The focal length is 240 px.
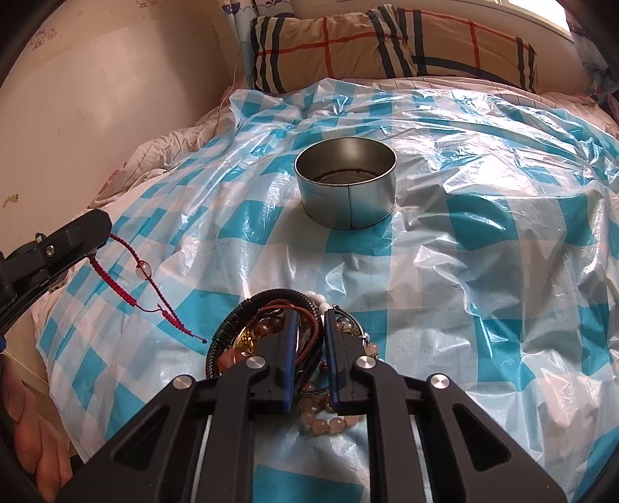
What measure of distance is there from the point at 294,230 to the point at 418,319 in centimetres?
13.7

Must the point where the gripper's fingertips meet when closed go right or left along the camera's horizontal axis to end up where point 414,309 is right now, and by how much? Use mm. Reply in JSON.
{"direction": "right", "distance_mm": 65}

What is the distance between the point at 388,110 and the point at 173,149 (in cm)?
61.4

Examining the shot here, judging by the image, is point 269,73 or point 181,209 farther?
point 269,73

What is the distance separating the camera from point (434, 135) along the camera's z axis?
0.27 metres

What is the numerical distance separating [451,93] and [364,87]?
0.26 metres

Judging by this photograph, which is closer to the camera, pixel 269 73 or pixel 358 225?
pixel 358 225

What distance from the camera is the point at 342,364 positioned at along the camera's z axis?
0.08 metres

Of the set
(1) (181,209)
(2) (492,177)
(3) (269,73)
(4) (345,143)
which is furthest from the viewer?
(3) (269,73)

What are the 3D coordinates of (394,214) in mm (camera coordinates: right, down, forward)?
(80, -44, 217)

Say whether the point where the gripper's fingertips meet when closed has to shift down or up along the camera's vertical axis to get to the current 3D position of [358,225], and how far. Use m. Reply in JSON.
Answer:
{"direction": "up", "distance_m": 0.068}

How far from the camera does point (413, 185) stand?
0.22m

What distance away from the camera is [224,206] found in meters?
0.27

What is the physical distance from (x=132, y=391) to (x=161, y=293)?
0.326 feet

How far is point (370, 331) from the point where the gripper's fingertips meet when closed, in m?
0.04

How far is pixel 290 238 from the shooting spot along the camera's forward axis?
0.22m

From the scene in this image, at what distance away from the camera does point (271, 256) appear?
20.6cm

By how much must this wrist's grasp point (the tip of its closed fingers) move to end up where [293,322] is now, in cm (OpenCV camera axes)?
(-0.9, -0.9, -2.6)

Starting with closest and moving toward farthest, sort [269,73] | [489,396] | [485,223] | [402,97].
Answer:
[489,396]
[485,223]
[402,97]
[269,73]

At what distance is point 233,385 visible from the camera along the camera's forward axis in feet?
0.21

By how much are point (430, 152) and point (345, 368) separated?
0.27 meters

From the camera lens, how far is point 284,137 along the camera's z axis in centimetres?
44.5

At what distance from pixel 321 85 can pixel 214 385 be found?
0.74 m

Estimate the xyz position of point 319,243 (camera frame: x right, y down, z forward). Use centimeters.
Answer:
(0.8, -1.4, 21.0)

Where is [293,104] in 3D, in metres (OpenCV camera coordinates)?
(-0.054, -0.488, 0.632)

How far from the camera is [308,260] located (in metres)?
0.20

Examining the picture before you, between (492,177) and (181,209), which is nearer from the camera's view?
(492,177)
